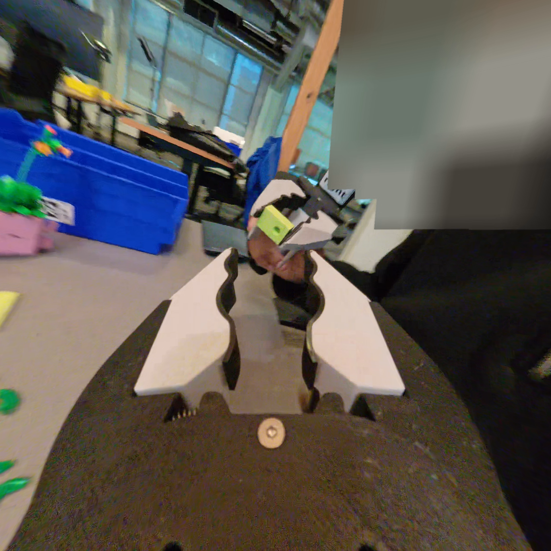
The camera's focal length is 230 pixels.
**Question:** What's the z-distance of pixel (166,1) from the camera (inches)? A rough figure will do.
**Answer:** 174 inches

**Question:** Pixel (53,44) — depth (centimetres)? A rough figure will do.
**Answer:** 145 centimetres

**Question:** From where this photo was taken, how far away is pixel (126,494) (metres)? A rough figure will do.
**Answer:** 0.04 metres

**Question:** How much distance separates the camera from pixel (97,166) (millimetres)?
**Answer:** 445 millimetres

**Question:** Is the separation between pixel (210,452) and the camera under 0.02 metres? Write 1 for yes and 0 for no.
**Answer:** 0

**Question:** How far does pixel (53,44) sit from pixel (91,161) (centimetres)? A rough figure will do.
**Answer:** 190 centimetres

